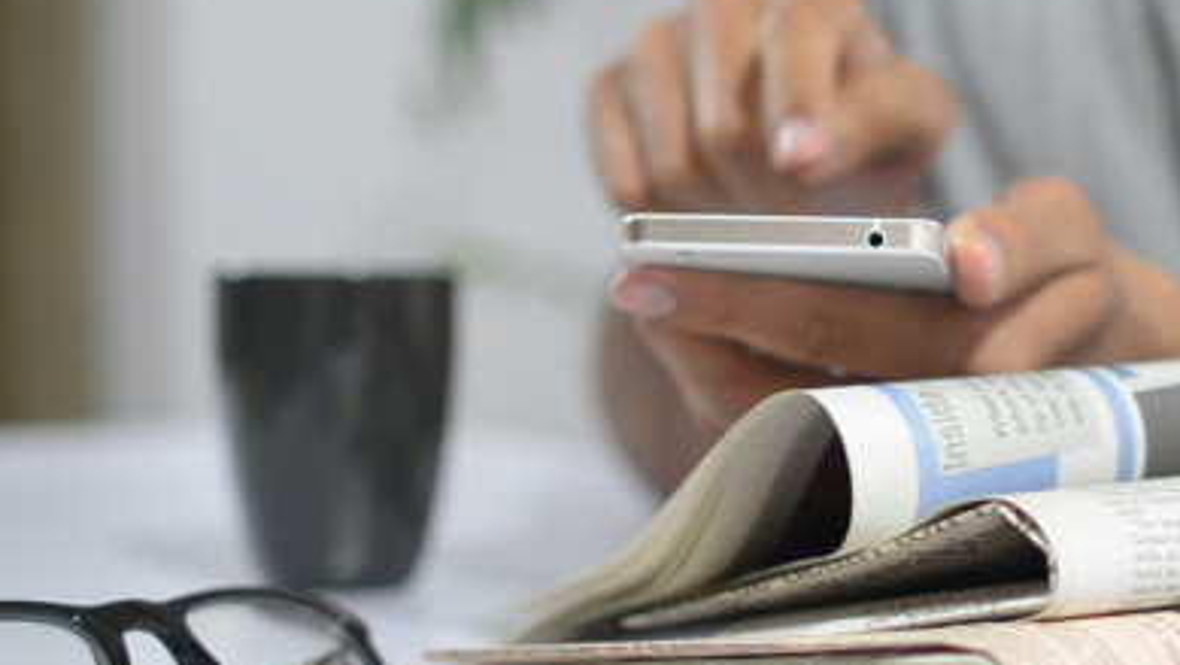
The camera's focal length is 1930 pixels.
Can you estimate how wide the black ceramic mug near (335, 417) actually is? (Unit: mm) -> 66 mm
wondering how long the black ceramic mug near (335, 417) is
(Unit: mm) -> 95 mm
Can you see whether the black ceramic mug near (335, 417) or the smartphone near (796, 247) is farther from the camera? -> The black ceramic mug
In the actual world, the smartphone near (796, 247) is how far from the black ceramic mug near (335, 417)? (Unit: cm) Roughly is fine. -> 23 cm
